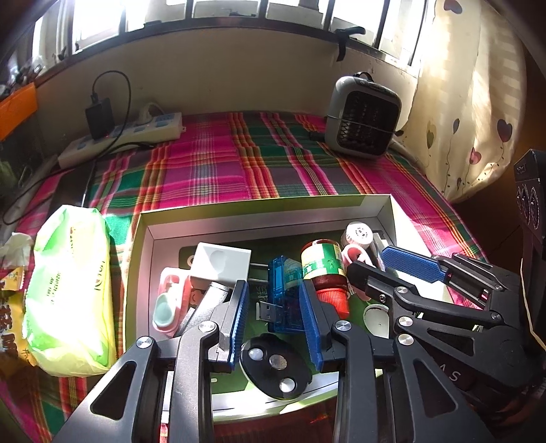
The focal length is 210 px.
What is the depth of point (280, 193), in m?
0.231
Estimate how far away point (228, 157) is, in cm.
26.7
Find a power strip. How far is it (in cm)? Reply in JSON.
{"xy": [163, 128], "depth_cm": 27.5}
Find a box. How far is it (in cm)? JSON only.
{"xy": [163, 232], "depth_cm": 16.5}
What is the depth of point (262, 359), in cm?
10.3
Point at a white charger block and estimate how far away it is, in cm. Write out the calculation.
Location: (224, 265)
Edges: (191, 264), (247, 273)
Span in pixels = sqrt((247 - 191)^2 + (273 - 264)^2) = 57 px
Physical span ≈ 4.0 cm
Depth = focal length * physical span / span in pixels = 210 * 4.0 / 57 = 14.7 cm
